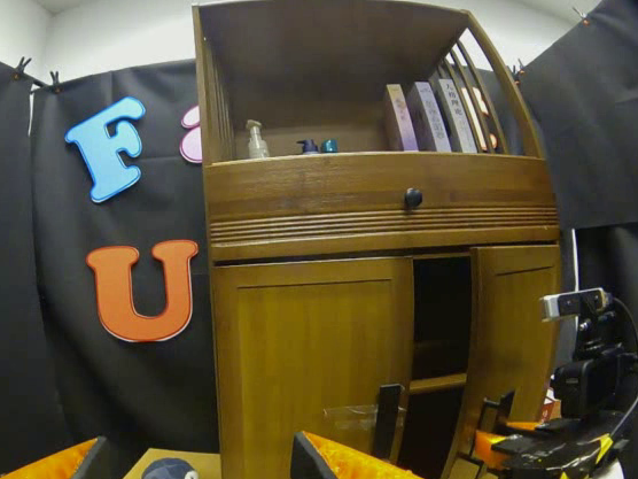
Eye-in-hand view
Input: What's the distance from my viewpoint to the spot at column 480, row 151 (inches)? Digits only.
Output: 28.3
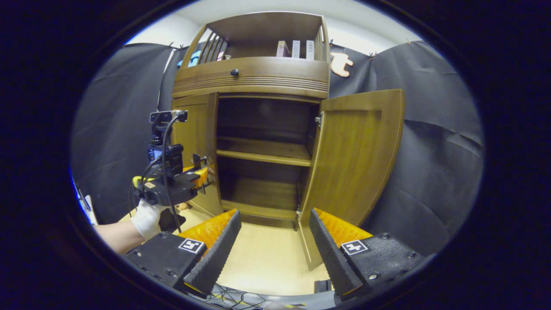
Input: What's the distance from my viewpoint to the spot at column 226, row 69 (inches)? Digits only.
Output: 14.0
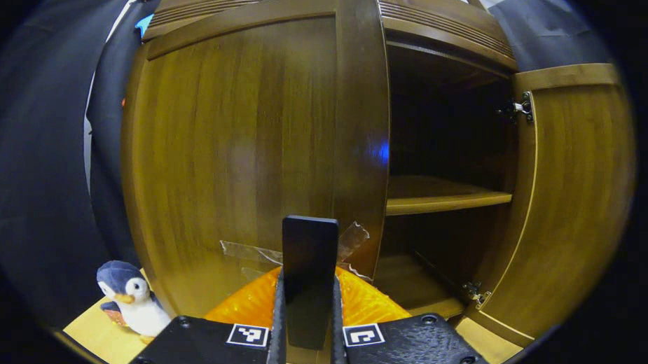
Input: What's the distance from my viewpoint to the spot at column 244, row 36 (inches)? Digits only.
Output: 5.1
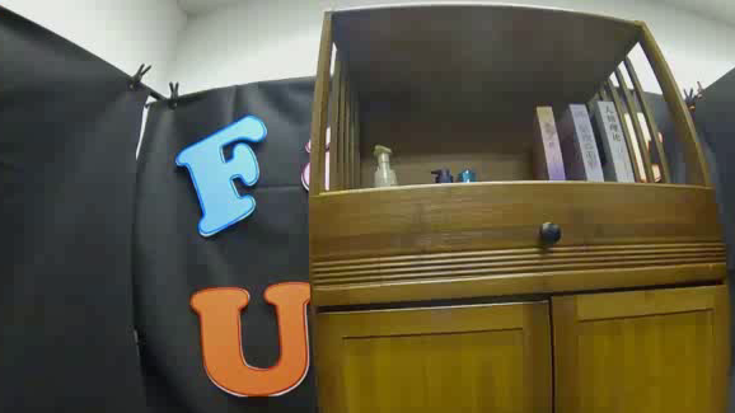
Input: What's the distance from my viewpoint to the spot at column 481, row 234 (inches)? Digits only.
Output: 17.0
